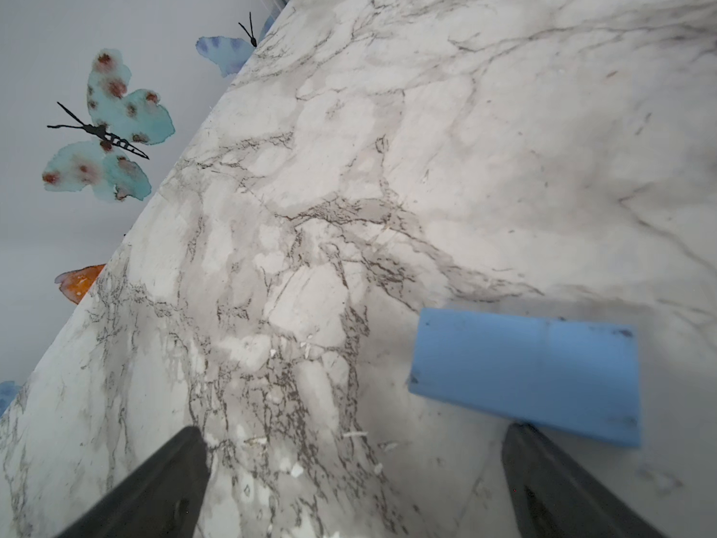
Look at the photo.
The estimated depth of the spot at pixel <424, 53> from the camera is 199 millimeters.
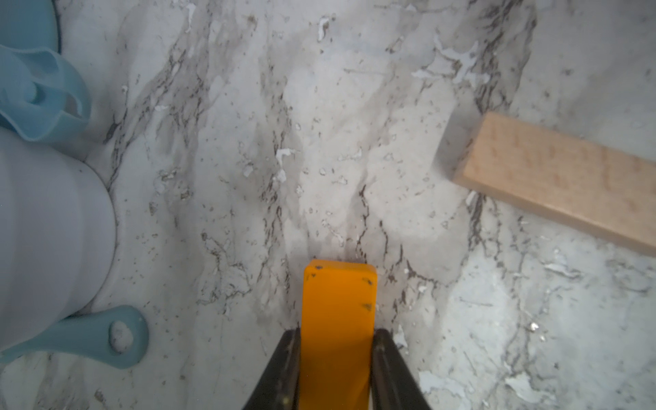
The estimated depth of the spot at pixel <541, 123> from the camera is 97 millimeters.
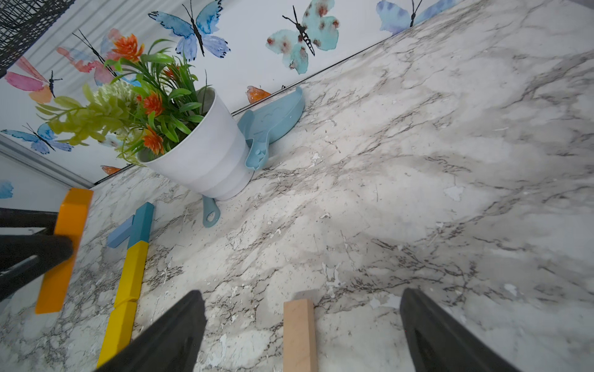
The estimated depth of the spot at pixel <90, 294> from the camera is 350 millimeters.
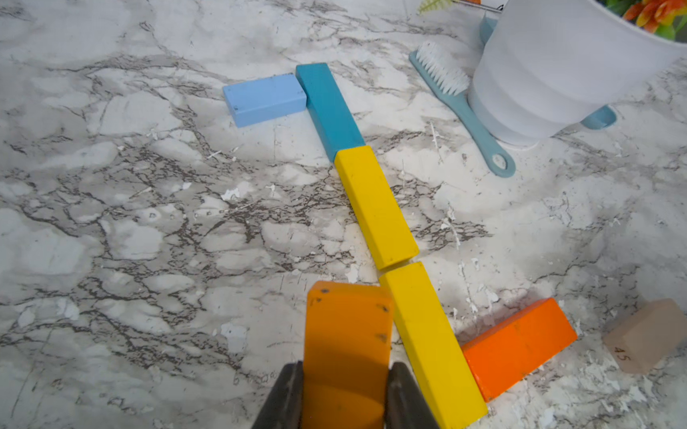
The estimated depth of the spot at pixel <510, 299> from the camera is 208 millimeters.
